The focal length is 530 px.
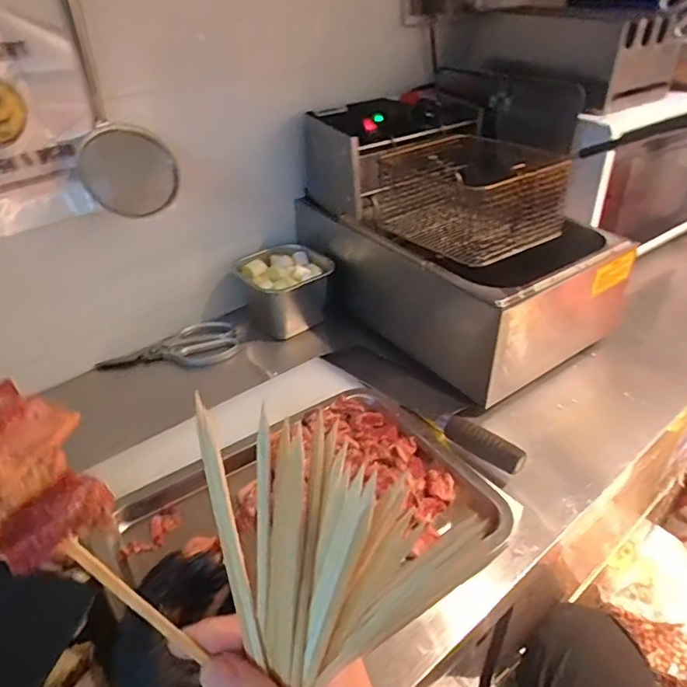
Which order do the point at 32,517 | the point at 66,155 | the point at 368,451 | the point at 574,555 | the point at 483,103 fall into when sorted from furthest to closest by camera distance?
the point at 574,555 → the point at 483,103 → the point at 66,155 → the point at 368,451 → the point at 32,517

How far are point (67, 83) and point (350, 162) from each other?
1.131 feet

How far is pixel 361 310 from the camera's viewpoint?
2.695 feet

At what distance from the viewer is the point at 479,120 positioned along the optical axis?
0.808 m

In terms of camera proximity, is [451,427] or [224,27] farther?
[224,27]

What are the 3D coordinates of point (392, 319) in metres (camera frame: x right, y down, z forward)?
(0.071, -0.035, 0.776)

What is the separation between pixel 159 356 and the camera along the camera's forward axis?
764 mm

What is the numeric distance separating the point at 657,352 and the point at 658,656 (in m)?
0.514

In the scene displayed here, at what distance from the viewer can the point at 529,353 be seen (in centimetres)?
87.0

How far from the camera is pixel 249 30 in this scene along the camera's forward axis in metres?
0.989

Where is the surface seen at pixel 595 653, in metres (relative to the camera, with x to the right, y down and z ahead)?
(0.310, 0.382, 0.655)

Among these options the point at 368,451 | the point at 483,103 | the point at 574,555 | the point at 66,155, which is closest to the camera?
the point at 368,451

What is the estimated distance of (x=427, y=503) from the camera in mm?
527

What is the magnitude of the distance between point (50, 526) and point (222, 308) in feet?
2.266

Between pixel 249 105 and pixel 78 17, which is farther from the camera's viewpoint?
pixel 249 105

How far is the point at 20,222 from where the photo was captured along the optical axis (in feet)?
1.969

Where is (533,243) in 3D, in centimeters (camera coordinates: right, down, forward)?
(24.4, -12.8, 68.3)

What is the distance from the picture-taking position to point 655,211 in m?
1.084

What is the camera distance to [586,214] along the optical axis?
2.523ft

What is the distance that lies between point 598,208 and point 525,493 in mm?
452

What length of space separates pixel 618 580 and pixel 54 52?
4.041 ft

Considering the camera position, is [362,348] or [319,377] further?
[362,348]

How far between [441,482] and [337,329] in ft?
1.137
